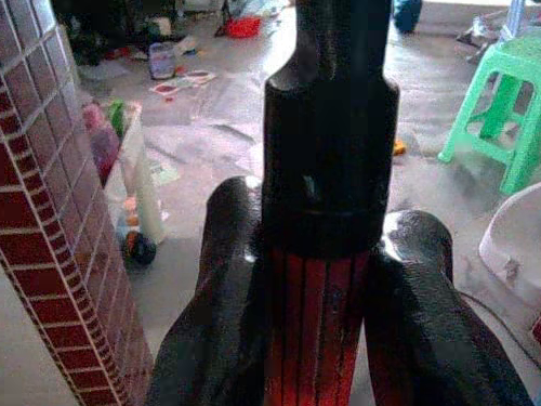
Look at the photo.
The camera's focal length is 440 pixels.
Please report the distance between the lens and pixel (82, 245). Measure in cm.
51.9 cm.
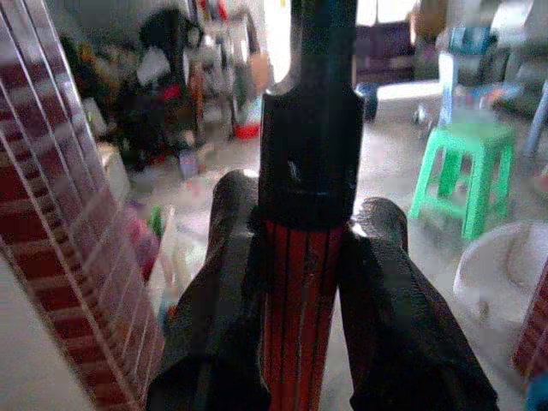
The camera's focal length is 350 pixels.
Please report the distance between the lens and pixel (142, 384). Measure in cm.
53.7 cm.
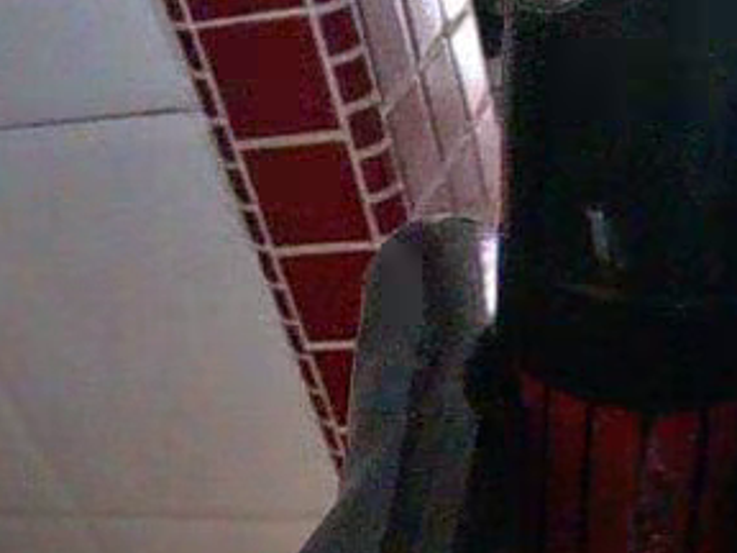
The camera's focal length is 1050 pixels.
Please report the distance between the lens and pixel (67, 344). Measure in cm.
56.3 cm.
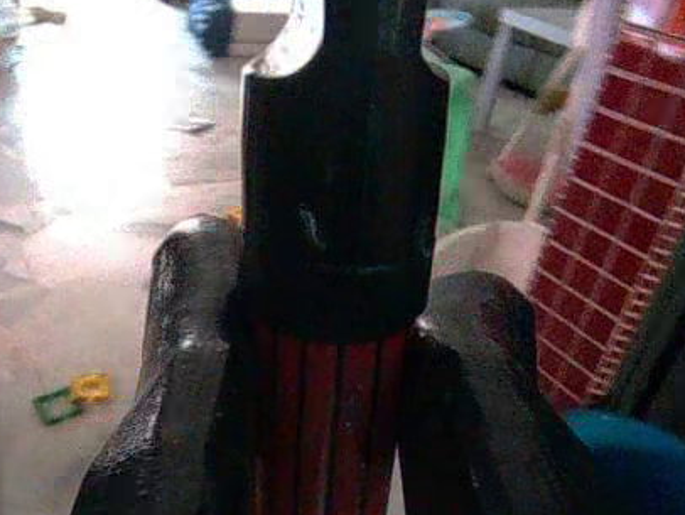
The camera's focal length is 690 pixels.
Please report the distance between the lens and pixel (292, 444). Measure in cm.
8.5 cm.
